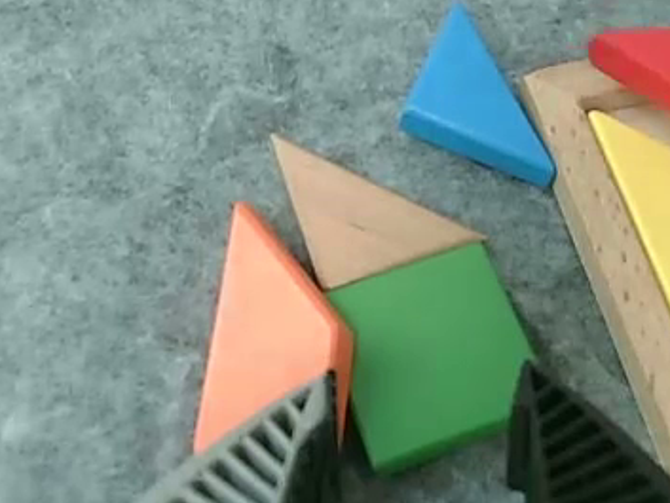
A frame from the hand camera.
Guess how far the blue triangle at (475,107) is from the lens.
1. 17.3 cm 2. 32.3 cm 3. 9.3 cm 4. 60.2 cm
1
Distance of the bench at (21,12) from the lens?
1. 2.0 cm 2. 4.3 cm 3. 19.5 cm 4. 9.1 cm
3
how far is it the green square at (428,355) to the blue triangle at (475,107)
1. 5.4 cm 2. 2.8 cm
1
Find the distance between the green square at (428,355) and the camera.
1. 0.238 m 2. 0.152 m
2
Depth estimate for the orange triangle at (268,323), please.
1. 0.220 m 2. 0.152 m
2
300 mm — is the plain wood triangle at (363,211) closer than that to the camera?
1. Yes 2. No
1
